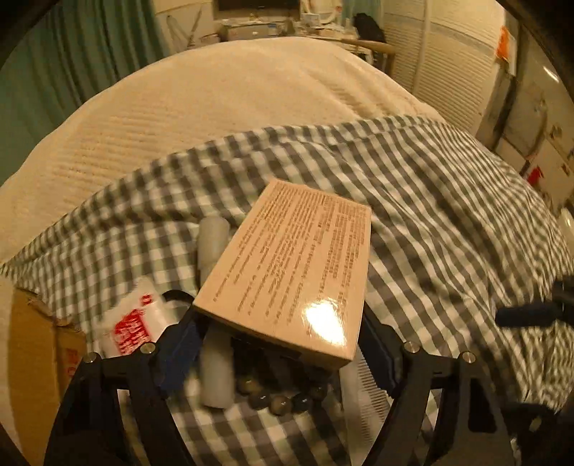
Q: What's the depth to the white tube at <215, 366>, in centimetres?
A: Somewhere near 10.1cm.
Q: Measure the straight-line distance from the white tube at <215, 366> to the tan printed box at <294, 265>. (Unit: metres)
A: Estimated: 0.069m.
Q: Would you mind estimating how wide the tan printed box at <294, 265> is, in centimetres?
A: I'd estimate 6.8cm.
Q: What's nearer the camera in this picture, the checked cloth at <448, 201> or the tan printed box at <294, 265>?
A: Looks like the tan printed box.
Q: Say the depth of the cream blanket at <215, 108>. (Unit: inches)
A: Close to 8.0in.
